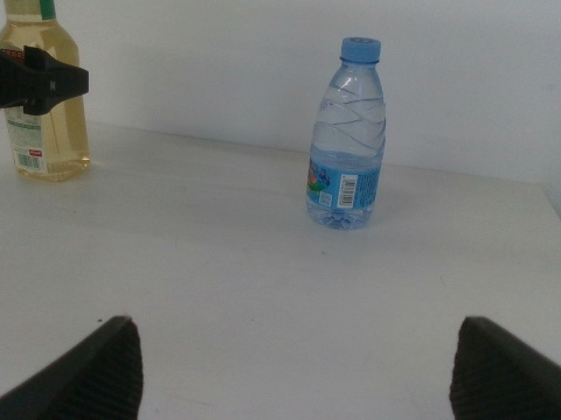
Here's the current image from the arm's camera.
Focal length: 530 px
- Do you think the surface at (213,104) or the surface at (497,212) is closer to the camera?
- The surface at (497,212).
- how far away is the surface at (477,201) from the camera in this shot
- It's roughly 58.4 cm from the lens.
- I'm wondering how far the surface at (497,212) is from the surface at (33,350).
- Around 45.6 cm.
- From the camera, how far is the surface at (223,76)?
- I'd estimate 62.8 cm.
- farther from camera: the surface at (180,203) or the surface at (33,350)?
- That's the surface at (180,203).
